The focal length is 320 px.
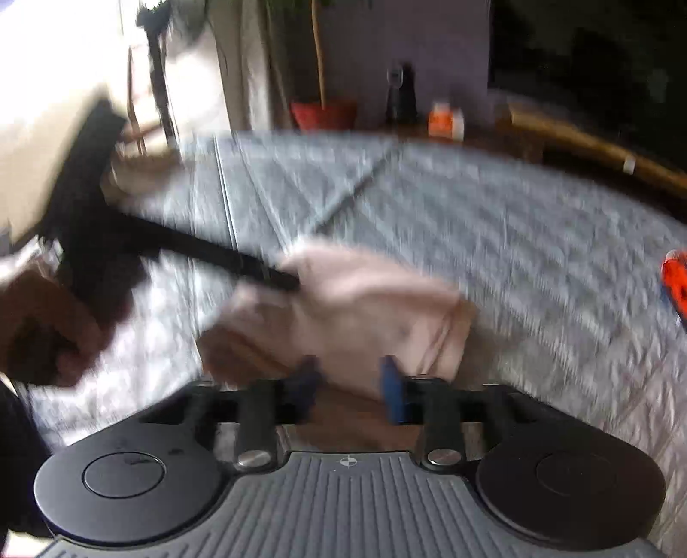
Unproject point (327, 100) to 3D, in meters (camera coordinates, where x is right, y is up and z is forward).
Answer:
(-0.083, 0.732, 1.071)

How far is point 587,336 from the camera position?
216 mm

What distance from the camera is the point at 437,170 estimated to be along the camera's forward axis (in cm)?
45.0

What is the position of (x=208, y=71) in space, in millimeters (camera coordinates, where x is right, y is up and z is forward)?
(-586, 915, 999)

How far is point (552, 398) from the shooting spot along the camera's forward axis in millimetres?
183

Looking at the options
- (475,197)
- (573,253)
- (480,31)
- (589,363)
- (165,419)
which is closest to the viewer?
(165,419)

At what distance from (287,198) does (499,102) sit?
1.149m

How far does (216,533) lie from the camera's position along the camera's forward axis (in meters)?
0.038

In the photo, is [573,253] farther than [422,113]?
No

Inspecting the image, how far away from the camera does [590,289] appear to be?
0.833 ft

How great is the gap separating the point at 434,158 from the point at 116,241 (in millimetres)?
481

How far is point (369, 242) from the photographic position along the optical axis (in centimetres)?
32.1

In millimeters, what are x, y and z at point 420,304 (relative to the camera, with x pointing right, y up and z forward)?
(49, -8, 218)

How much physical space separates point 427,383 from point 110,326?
188 mm

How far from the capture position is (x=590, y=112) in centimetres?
72.3

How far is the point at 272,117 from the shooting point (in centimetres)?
115.7

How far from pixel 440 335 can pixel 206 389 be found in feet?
0.523

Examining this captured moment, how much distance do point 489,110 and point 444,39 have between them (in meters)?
0.369

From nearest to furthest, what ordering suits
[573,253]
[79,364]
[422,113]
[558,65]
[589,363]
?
[79,364] → [589,363] → [573,253] → [558,65] → [422,113]

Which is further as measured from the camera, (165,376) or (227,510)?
(165,376)

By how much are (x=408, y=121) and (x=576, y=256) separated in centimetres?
104.1

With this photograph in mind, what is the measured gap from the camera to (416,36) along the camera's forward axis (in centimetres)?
100.8

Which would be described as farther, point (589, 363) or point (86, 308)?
point (589, 363)
